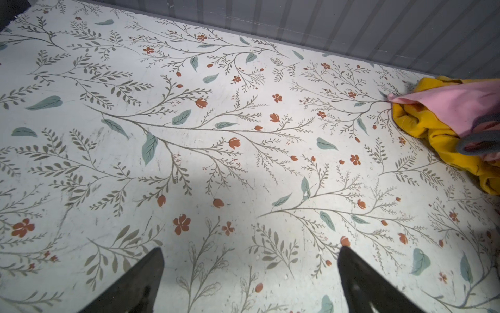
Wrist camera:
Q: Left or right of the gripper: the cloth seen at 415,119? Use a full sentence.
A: The lateral correction needed for the cloth seen at 415,119 is to the right.
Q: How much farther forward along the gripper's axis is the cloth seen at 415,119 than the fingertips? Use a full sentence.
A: For the fingertips to be even with the cloth seen at 415,119, the arm must advance 20.8 cm.
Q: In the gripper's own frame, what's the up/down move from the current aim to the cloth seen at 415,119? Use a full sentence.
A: In the end effector frame, the vertical misalignment between the approach axis and the cloth seen at 415,119 is 1.3 cm up.
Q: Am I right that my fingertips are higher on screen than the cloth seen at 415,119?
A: No.
